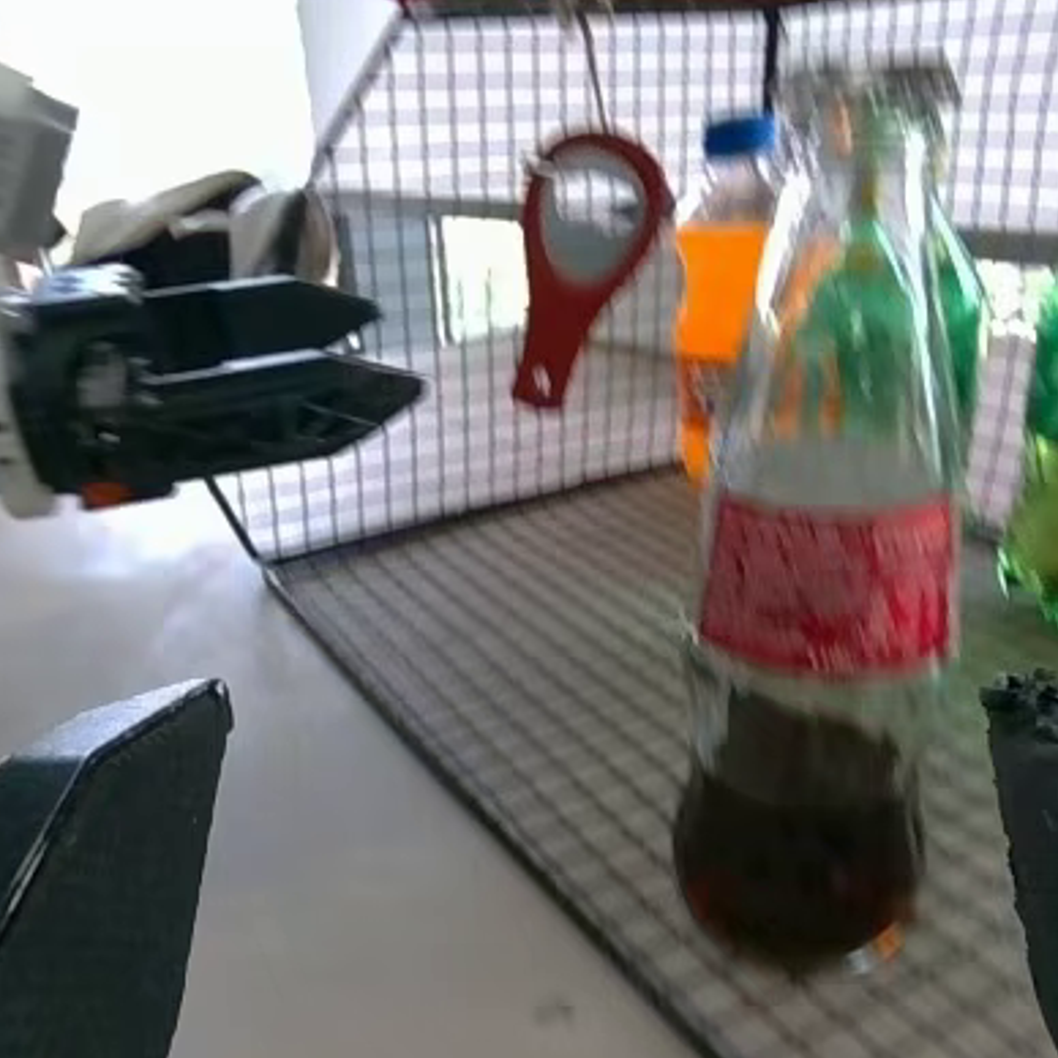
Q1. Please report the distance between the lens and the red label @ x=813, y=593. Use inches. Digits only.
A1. 8

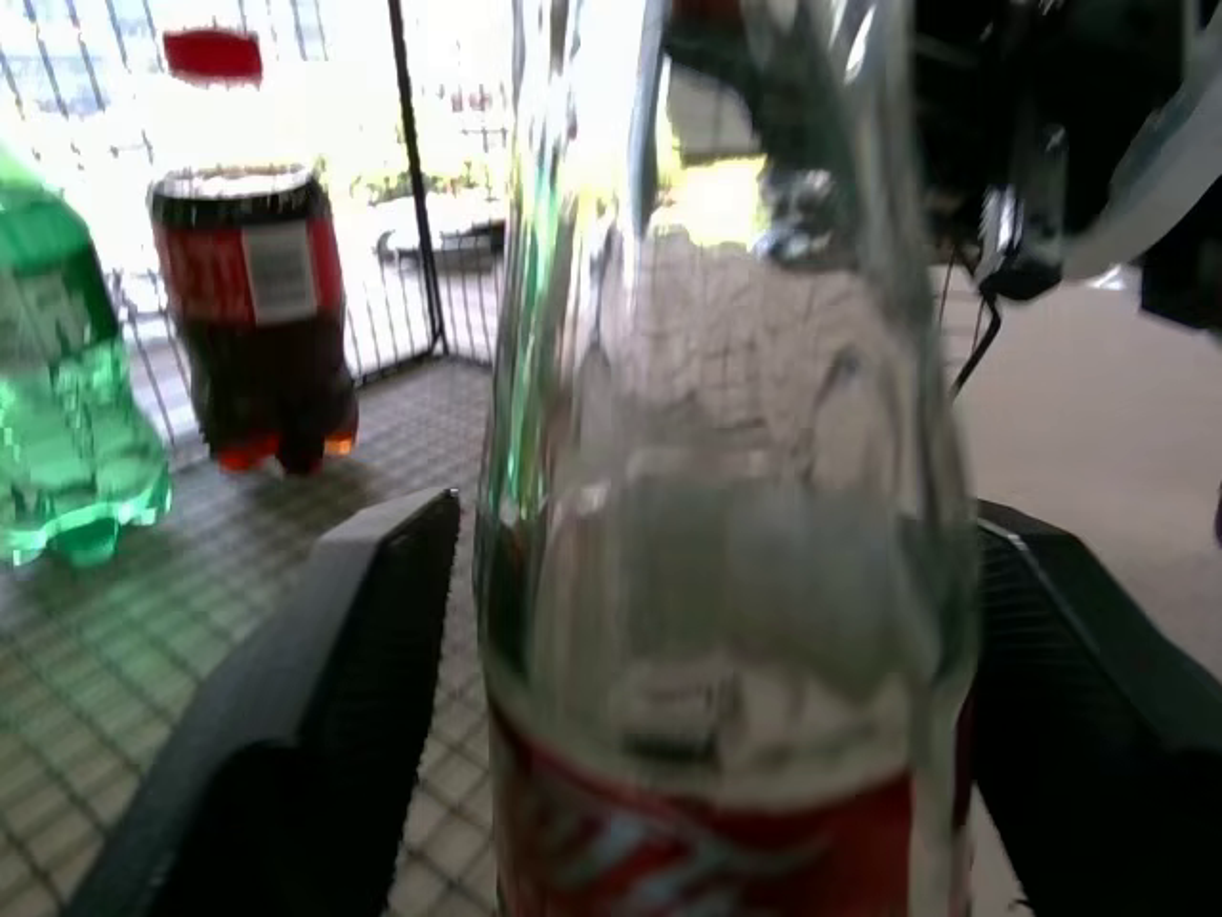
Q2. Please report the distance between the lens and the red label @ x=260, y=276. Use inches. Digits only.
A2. 10

